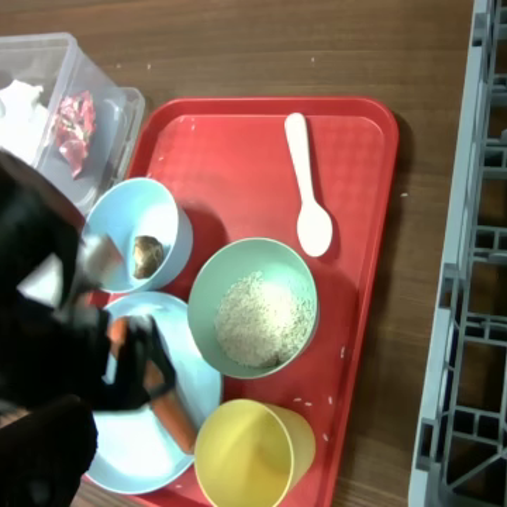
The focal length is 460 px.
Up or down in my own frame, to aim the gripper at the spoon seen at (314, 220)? Down
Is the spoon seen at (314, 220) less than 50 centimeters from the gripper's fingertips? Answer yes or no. Yes
